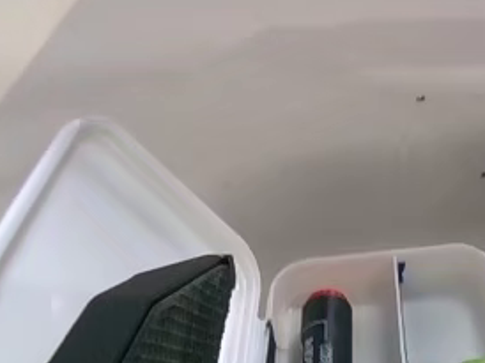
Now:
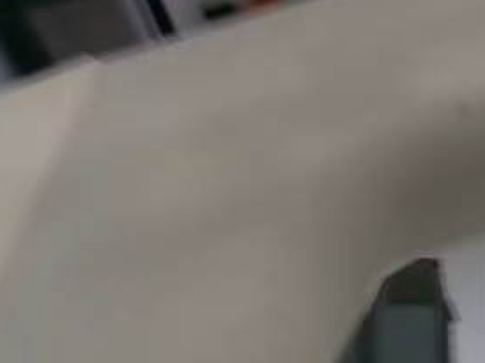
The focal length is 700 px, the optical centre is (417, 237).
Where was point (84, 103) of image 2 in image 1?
[75, 3]
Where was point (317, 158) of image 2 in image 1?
[270, 118]
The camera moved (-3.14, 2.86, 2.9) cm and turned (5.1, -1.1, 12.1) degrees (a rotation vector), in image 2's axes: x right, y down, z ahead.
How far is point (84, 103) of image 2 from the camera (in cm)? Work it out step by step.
Match in image 1: (75, 3)
Lens distortion: small
With the camera's turn undone = (75, 3) rotated by (-5.1, 1.1, -12.1) degrees = (65, 144)
Shift in y = 144 - 103 = 41 px
Pixels from centre = 144 - 237 = -93 px
Depth = (focal length * move down - pixels from centre * move ahead) / shift = (700 * 2.86 - (-93) * 2.9) / 41 = (2002 - (-269.7)) / 41 = 2271.7 / 41 = 55.4 cm
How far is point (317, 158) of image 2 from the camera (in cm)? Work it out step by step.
Match in image 1: (270, 118)
Lens distortion: small
With the camera's turn undone = (270, 118) rotated by (-5.1, 1.1, -12.1) degrees = (270, 213)
Shift in y = 213 - 158 = 55 px
Pixels from centre = 213 - 237 = -24 px
Depth = (focal length * move down - pixels from centre * move ahead) / shift = (700 * 2.86 - (-24) * 2.9) / 55 = (2002 - (-69.6)) / 55 = 2071.6 / 55 = 37.7 cm
